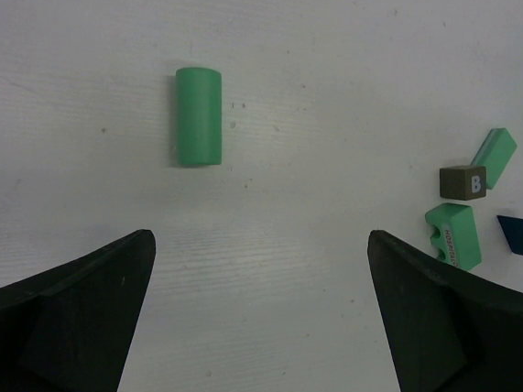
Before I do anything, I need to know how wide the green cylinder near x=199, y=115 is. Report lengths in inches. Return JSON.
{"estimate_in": 1.1}
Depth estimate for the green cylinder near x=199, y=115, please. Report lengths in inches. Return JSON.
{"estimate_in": 8.6}
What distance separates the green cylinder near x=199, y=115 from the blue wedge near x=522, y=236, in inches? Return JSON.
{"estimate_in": 14.2}
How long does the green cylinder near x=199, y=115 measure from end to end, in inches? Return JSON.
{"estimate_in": 2.3}
